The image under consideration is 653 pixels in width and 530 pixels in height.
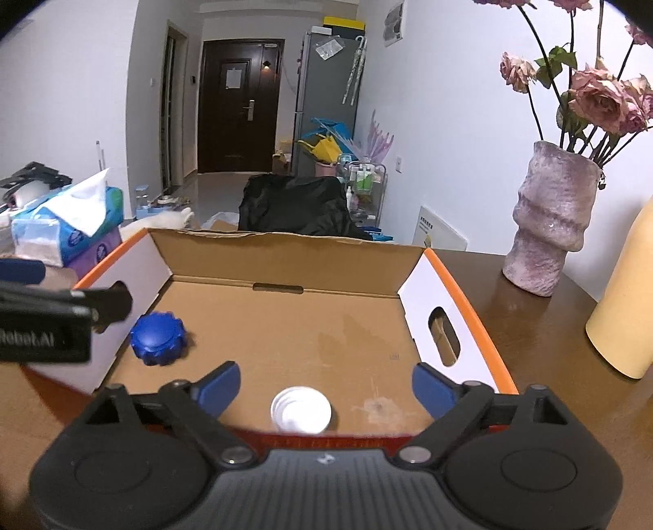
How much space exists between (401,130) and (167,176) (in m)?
2.79

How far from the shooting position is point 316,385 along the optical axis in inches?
9.39

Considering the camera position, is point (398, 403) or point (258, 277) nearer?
point (398, 403)

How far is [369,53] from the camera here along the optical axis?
1988 mm

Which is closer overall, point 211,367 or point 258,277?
point 211,367

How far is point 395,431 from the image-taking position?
20.6 cm

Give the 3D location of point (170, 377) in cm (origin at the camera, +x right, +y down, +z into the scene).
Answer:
(-13.0, 6.9, 22.2)

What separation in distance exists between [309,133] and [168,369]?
2470 millimetres

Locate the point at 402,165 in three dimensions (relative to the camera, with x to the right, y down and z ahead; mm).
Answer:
(422, -726, 1570)

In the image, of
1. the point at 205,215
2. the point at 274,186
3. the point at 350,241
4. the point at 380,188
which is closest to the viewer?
the point at 350,241

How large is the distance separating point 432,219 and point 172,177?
3280 millimetres

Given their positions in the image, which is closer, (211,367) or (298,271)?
(211,367)

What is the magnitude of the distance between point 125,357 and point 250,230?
1.07 metres

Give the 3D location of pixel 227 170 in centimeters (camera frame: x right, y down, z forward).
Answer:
(-149.9, -185.0, 409.8)

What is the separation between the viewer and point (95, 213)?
0.26 meters

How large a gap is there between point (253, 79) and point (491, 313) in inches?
176.84

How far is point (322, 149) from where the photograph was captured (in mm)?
2288

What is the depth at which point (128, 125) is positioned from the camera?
1.80 meters

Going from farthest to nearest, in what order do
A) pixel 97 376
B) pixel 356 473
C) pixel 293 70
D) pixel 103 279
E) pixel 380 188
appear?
1. pixel 293 70
2. pixel 380 188
3. pixel 103 279
4. pixel 97 376
5. pixel 356 473

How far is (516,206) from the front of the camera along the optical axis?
1.347 ft

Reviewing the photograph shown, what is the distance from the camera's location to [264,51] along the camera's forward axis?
3180 mm

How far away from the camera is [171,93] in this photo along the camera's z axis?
8.883 ft

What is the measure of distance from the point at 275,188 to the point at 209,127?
336.2 cm
